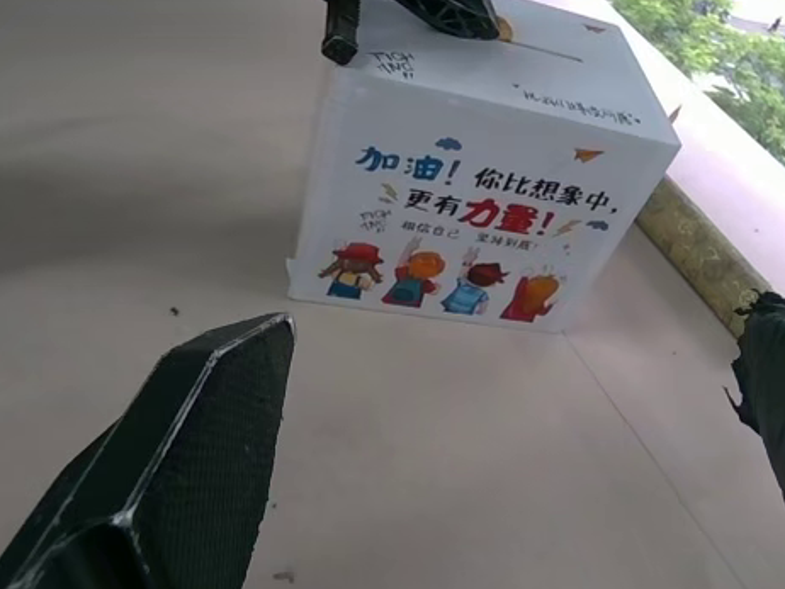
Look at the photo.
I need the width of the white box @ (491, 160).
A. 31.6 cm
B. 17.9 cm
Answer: B
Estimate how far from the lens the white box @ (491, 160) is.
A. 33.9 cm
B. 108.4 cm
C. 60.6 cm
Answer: A
